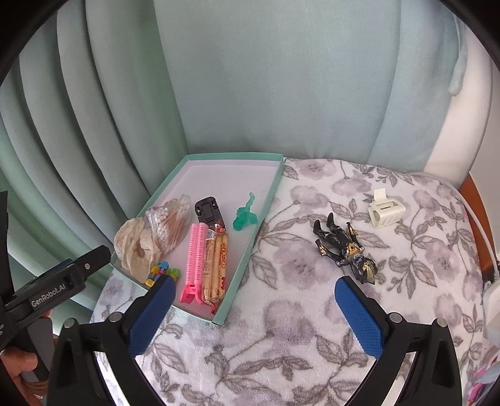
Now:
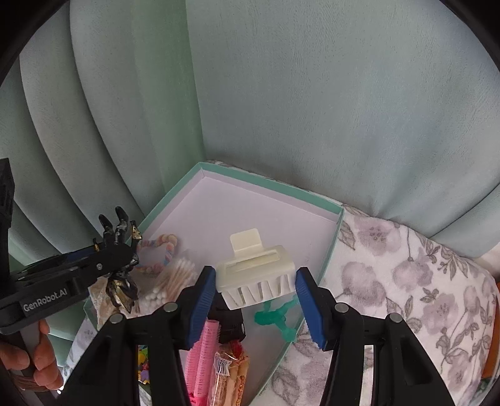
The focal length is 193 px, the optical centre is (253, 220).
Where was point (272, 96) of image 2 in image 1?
[222, 100]
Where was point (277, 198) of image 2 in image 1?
[241, 164]
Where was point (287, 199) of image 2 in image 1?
[247, 162]
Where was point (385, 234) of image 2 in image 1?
[321, 167]
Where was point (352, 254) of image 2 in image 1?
[297, 182]
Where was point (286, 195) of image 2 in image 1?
[245, 159]
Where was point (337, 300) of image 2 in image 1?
[289, 208]
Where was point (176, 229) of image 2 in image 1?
[176, 197]
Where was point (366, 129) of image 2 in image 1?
[278, 102]
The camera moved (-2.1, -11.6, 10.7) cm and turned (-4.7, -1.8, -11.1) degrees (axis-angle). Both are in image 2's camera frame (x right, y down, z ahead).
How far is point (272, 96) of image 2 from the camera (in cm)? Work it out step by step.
In image 1: (222, 100)
Lens distortion: too large to triangulate
Depth: about 17.0 cm
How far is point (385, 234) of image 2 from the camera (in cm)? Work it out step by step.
In image 1: (321, 167)
Lens distortion: too large to triangulate
Depth: about 21.3 cm
